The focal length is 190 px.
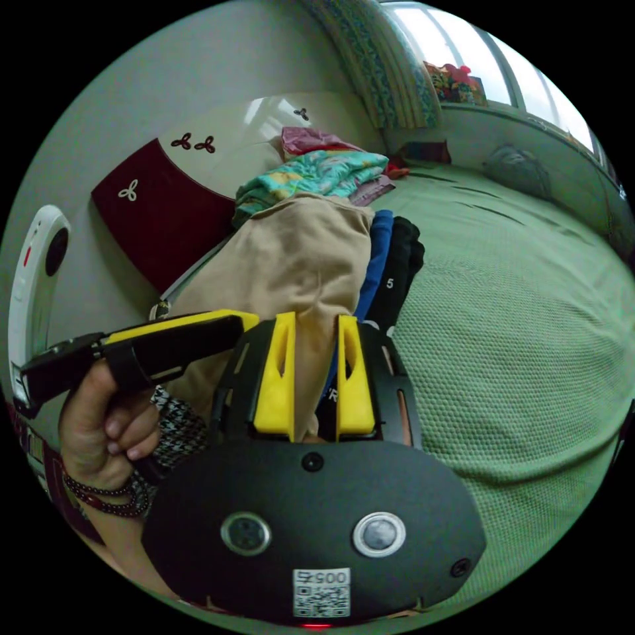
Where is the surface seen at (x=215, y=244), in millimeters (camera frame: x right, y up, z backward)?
(-428, 320, -659)

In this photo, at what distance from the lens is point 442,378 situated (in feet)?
0.632

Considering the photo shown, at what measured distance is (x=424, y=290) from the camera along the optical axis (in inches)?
10.87

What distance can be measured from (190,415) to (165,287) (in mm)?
534

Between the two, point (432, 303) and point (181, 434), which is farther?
point (181, 434)

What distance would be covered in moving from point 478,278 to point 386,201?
0.478 metres

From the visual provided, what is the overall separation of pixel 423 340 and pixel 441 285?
0.382 feet

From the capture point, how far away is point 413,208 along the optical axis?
484mm

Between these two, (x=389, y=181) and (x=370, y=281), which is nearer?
(x=370, y=281)

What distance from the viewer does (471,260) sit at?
28.3 cm

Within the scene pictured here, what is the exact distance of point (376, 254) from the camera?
199 millimetres

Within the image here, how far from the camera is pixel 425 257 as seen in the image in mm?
328

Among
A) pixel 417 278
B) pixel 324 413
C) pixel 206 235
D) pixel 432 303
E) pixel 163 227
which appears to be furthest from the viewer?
pixel 206 235

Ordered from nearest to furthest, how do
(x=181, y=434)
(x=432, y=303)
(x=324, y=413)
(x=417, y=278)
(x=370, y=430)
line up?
(x=370, y=430), (x=324, y=413), (x=432, y=303), (x=417, y=278), (x=181, y=434)

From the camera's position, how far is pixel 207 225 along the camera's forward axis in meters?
0.593

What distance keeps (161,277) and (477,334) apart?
0.966m

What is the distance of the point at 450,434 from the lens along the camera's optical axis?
0.507 feet

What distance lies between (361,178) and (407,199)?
180 millimetres

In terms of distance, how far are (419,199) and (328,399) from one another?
70.2 centimetres

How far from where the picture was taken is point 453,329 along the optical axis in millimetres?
221

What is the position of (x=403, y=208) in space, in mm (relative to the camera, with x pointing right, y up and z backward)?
(270, 363, -496)

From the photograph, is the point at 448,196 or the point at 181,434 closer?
the point at 181,434

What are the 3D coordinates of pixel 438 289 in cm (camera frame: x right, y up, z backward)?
(19.9, 5.4, -27.0)
